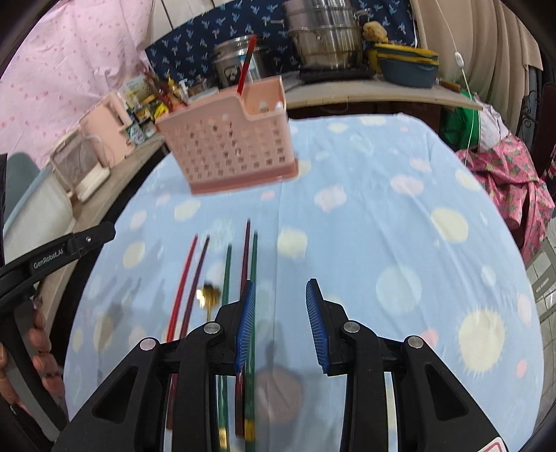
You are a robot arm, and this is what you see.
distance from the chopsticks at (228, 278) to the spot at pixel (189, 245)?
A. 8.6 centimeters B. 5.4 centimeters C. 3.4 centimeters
A.
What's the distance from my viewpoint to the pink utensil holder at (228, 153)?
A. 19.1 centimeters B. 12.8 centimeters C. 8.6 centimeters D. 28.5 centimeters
D.
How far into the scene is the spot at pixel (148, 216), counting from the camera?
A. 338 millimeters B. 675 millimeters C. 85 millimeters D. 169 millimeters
A.
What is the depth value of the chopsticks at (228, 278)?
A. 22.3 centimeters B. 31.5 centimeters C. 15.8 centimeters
A.
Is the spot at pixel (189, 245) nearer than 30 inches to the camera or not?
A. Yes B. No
A.
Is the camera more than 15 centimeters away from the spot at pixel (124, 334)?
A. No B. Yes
B.
